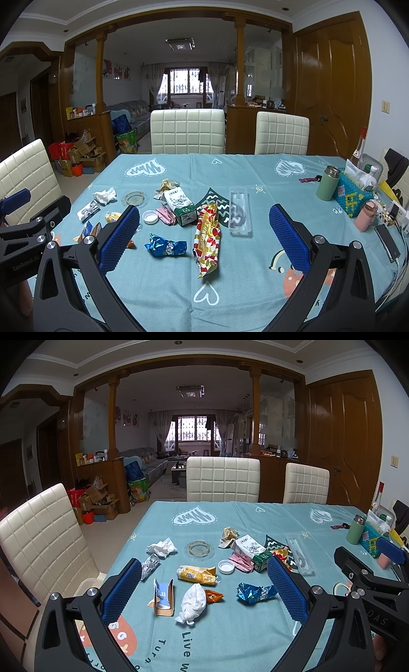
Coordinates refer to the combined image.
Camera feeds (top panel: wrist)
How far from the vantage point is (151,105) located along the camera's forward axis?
5.32 m

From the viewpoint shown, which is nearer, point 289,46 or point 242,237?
point 242,237

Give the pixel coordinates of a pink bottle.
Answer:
(366, 216)

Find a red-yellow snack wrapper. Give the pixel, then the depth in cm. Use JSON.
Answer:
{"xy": [207, 239], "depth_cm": 30.6}

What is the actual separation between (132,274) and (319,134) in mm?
1951

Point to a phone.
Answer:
(387, 242)

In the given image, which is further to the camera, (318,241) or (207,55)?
(207,55)

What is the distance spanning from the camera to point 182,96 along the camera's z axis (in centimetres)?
511.1

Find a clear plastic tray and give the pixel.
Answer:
(239, 210)

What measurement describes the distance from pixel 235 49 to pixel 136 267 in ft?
16.23

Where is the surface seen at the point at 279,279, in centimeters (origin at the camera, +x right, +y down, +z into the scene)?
(14.4, 22.1, 21.4)

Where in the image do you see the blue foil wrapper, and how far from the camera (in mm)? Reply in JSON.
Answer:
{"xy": [164, 246], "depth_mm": 270}

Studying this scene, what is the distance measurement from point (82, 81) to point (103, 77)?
48.08 inches

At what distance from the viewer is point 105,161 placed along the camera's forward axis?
2213 mm

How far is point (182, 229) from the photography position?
0.35m

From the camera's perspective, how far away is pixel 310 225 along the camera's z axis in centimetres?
33.3

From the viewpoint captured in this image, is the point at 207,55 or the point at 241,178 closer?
the point at 241,178

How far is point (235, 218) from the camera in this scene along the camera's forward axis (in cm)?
37.9

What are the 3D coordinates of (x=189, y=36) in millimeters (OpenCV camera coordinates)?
(-333, -3022, 2813)

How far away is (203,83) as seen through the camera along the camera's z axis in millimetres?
5043

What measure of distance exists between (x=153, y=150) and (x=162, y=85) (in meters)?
5.17

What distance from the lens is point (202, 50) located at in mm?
3827

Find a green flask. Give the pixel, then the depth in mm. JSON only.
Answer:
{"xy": [328, 185], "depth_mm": 398}
